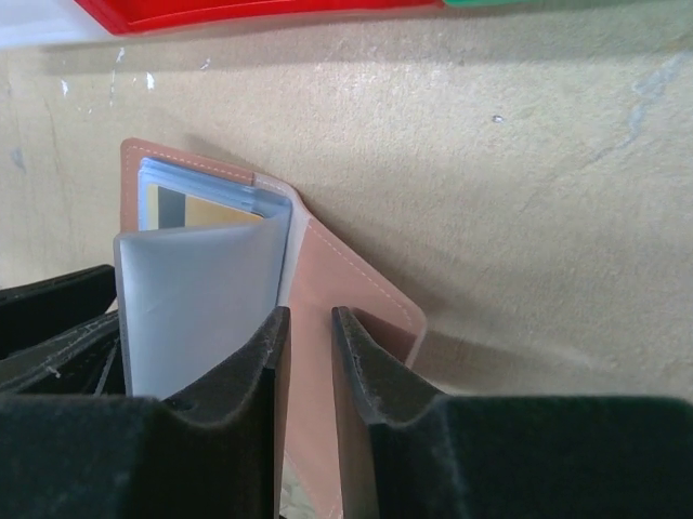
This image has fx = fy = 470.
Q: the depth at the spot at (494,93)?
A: approximately 137 mm
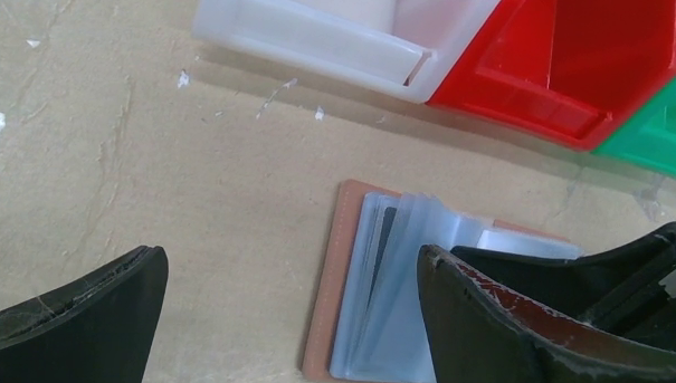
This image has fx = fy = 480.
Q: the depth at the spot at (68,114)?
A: approximately 201 mm
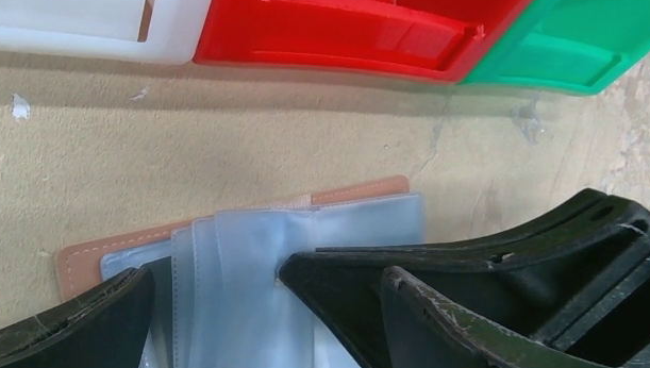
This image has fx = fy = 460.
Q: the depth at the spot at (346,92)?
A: approximately 208 mm
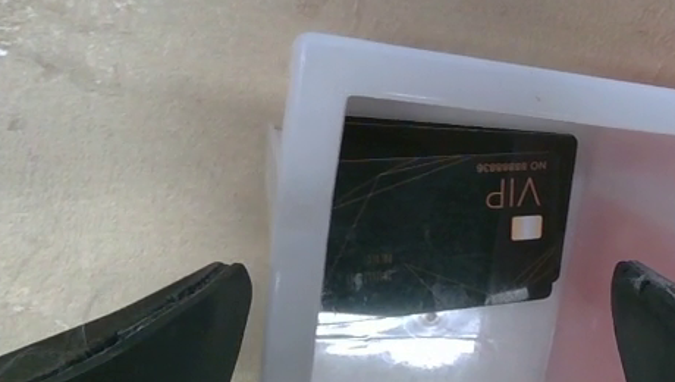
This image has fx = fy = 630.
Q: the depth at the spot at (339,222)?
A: approximately 201 mm
